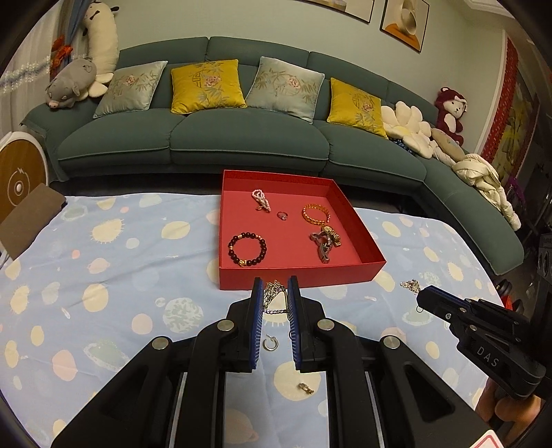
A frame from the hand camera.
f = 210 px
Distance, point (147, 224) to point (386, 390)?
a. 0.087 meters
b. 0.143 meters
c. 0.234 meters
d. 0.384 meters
d

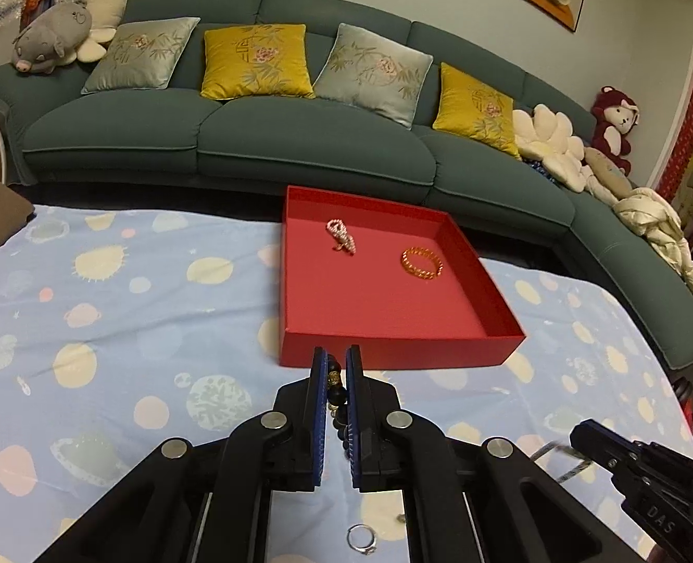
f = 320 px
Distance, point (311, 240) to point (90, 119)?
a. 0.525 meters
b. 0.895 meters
b

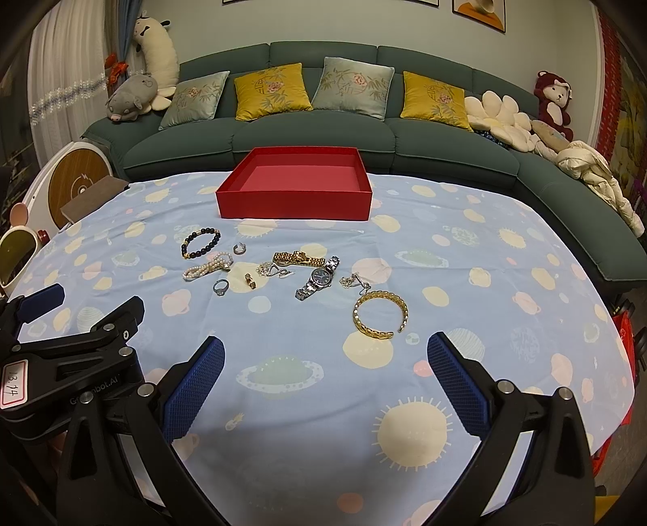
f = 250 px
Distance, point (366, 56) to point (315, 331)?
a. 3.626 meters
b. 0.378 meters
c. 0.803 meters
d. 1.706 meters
d

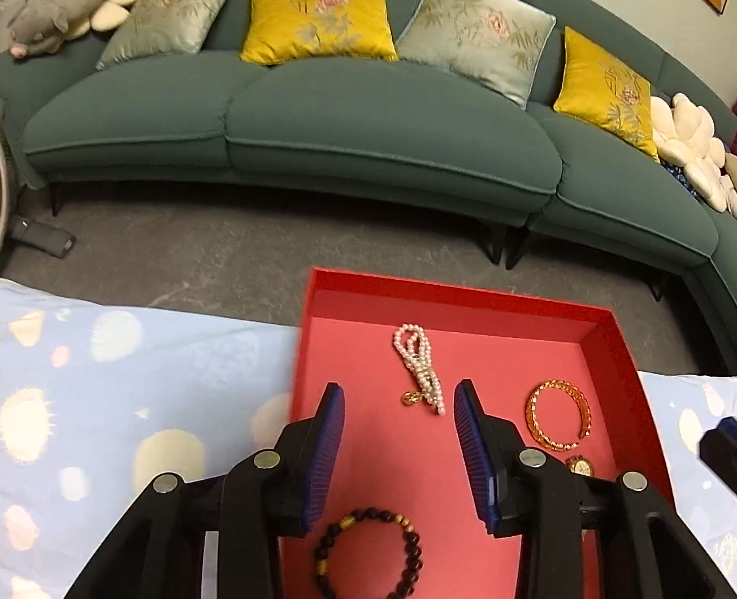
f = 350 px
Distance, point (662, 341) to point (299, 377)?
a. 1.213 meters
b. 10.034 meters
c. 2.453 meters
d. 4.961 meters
a

